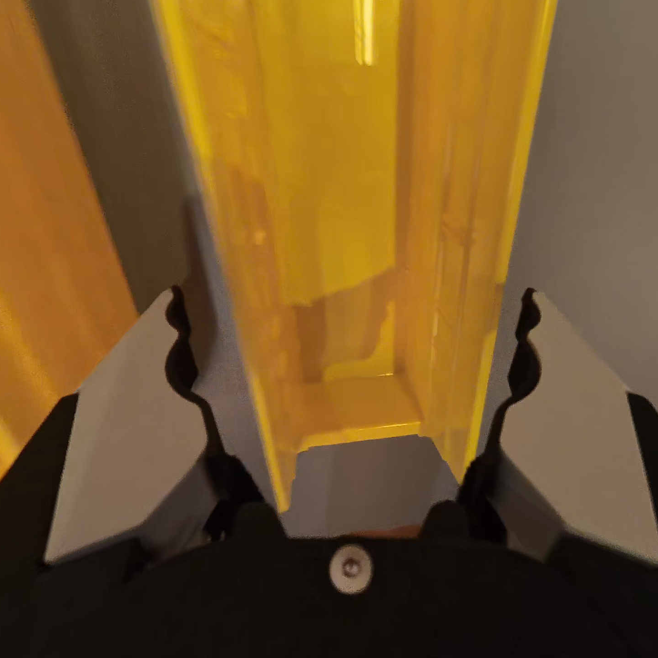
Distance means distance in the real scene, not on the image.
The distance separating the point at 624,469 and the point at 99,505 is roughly 9 cm.
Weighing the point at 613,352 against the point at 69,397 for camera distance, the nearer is the point at 69,397.
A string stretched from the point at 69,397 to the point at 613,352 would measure 36 cm.
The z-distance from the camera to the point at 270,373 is 18 cm.
